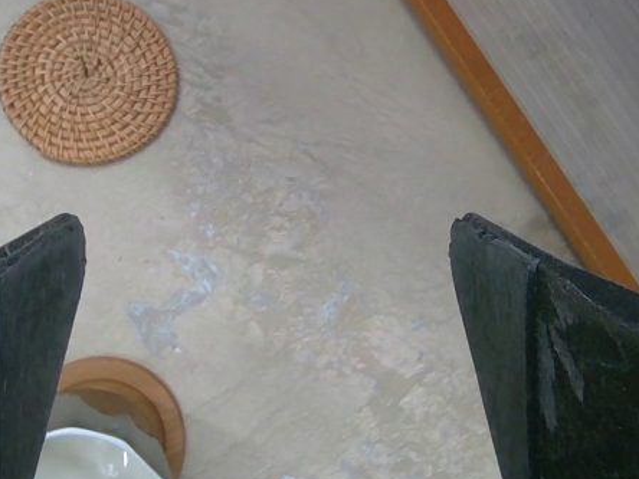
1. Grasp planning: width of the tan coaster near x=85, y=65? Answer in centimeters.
Something like 9.9 centimeters.
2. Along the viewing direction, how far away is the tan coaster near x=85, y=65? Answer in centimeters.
34.7 centimeters or so.
